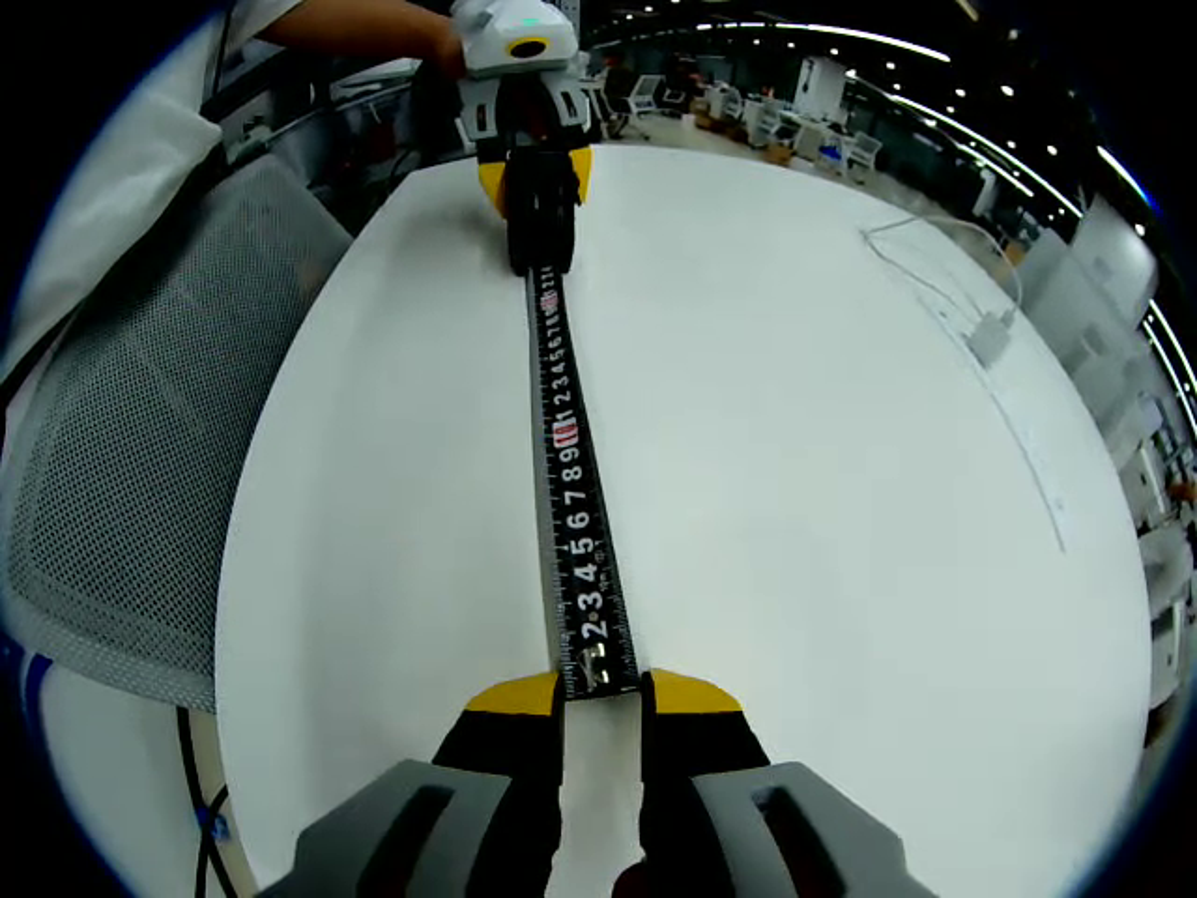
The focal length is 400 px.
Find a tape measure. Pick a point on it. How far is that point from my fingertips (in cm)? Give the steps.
Where the fingertips would meet: at (615, 655), depth ≈ 12.5 cm
Tape measure: at (595, 655), depth ≈ 11.4 cm
Ahead = object depth - fingertip depth = 11.4 - 12.5 = -1.1 cm
Right of the fingertips ≈ -0.6 cm
Down from the fingertips ≈ -0.6 cm
Straight-line distance = √(ahead² + right² + down²) = √((-1.1)² + (-0.6)² + (-0.6)²) = 1.4 cm
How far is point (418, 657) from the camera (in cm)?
12.1
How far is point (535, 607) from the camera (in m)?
0.134
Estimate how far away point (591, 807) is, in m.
0.098
